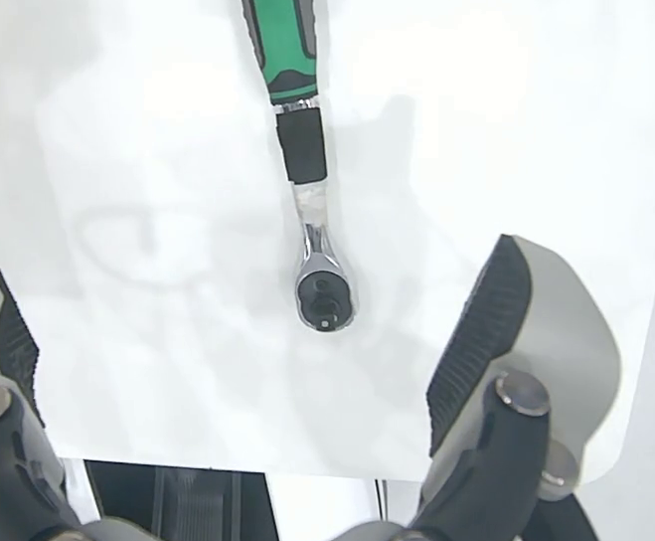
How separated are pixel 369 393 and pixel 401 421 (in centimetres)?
2.7

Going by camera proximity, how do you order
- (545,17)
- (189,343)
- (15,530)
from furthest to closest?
(189,343), (545,17), (15,530)

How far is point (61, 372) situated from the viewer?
30.6cm

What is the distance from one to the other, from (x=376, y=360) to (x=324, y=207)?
0.329ft

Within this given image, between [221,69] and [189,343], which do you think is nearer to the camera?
[221,69]

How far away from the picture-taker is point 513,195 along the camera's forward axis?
239 millimetres

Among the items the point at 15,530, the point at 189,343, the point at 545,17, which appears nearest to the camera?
the point at 15,530

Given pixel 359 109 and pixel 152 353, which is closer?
pixel 359 109

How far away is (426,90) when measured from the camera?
218 millimetres

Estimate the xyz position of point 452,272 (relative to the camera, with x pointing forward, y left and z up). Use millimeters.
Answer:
(259, -63, -4)

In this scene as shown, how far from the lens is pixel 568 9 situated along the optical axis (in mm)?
201

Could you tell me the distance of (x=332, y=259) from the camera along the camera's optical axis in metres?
0.249

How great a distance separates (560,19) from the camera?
203mm

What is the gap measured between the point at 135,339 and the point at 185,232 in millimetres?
83

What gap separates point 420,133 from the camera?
0.746ft

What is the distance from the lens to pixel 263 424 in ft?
1.035

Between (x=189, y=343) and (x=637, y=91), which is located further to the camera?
(x=189, y=343)

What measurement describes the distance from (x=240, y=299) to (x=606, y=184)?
19.5cm

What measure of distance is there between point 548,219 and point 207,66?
0.181 metres

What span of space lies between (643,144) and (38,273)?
331 millimetres

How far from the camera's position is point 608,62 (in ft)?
0.688

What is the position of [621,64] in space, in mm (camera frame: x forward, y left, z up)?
(210, -127, 87)

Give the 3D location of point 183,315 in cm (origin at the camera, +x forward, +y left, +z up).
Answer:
(28.3, 8.7, -3.1)
